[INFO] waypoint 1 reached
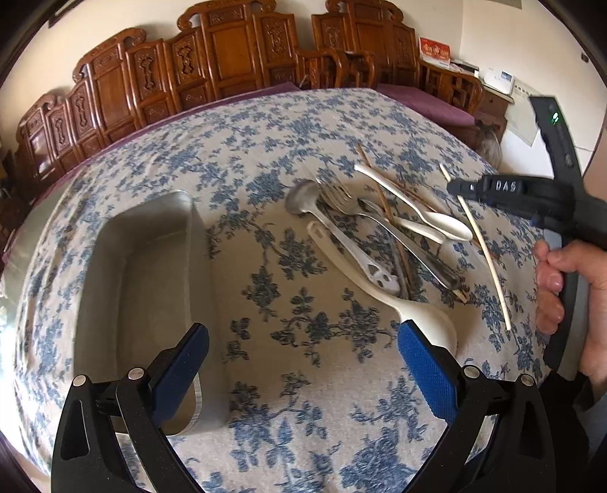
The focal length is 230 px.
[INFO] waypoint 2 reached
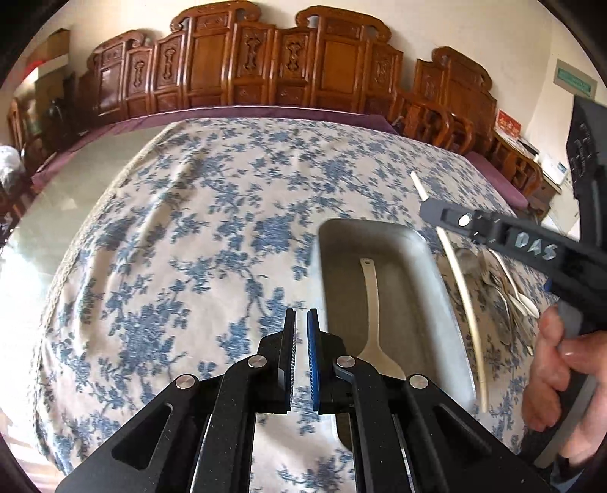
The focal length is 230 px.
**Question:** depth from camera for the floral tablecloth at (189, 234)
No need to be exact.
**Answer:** 0.27m

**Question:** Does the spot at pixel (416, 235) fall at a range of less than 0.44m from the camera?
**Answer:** Yes

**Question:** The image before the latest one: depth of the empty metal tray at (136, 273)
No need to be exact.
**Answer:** 0.21m

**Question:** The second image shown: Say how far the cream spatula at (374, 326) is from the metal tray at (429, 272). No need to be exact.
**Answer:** 0.08m

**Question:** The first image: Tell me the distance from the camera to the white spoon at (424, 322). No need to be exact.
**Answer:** 0.16m

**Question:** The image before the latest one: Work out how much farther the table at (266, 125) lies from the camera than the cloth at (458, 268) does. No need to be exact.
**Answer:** 0.21m

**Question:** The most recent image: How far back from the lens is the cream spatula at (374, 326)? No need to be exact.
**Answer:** 0.22m

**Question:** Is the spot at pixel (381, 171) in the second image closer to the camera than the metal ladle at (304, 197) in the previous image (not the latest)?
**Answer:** No

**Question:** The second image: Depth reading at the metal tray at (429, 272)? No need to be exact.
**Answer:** 0.22m

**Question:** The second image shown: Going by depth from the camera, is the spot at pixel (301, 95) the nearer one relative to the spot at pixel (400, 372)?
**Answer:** No

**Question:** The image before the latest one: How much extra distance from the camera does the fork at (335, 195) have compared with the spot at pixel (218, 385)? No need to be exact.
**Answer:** 0.13m

